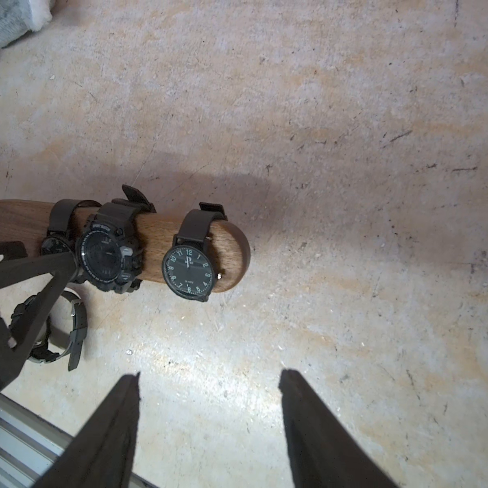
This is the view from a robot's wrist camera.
**Depth of the black watch located at (42,354) from the viewer?
A: 0.072 meters
B: 0.146 meters
C: 0.295 meters**
C: 0.295 meters

